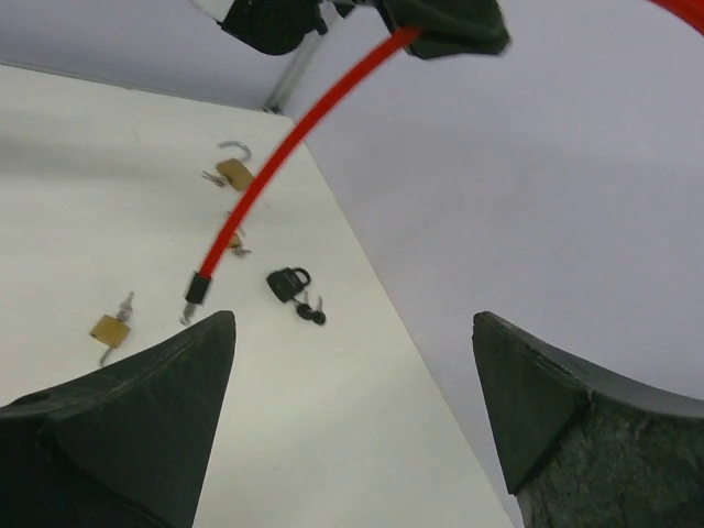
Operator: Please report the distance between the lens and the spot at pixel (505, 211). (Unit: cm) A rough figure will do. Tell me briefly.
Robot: 74 centimeters.
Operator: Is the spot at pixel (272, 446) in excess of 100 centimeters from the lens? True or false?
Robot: false
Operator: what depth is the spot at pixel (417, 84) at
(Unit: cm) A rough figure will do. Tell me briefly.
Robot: Somewhere near 83 centimeters.
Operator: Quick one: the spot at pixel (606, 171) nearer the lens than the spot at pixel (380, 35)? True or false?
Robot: true
